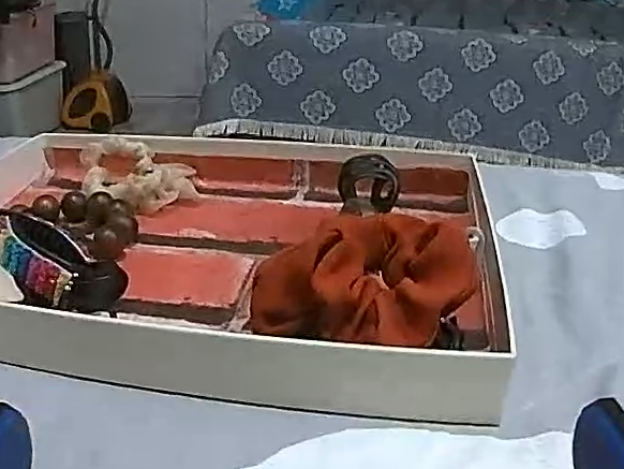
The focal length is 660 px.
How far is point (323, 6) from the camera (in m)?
2.861
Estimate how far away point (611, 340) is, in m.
0.294
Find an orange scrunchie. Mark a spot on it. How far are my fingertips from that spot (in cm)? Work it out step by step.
Where the fingertips would meet: at (300, 405), depth ≈ 12.9 cm
Orange scrunchie: at (376, 278), depth ≈ 28.9 cm
Forward = object depth − fingertip depth = 28.9 − 12.9 = 16.0 cm
Right of the fingertips ≈ 3.5 cm
Down from the fingertips ≈ -1.2 cm
Total distance = √(forward² + right² + down²) = √(16.0² + 3.5² + (-1.2)²) = 16.4 cm
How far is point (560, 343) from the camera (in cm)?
29.6
